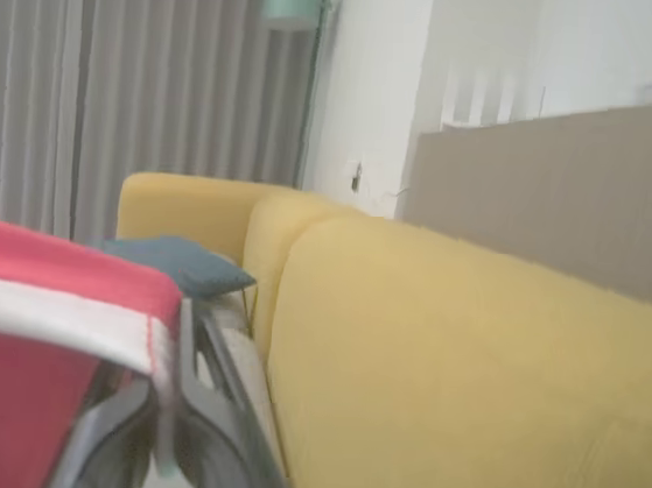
Give the depth of the spot at (18, 50) relative to the camera. Use a full sentence.
From the viewpoint of this photo, the spot at (18, 50) is 10.5 feet away.
Does the spot at (369, 125) lie farther from the camera than the spot at (303, 170)? (Y/N)
N
From this vantage point, how far off is the spot at (584, 297)? Use a full sentence.
The distance from the camera to the spot at (584, 297) is 1.8 feet.
The spot at (13, 209) — depth? Use a full sentence.
The spot at (13, 209) sits 10.7 feet from the camera.
Camera distance of the spot at (289, 283)? Use a full sentence.
The distance between the lens and the spot at (289, 283) is 4.2 feet.
Please tell me the depth of the spot at (549, 303) as seen from the camera. Use a full sentence.
The spot at (549, 303) lies at roughly 1.8 feet from the camera.
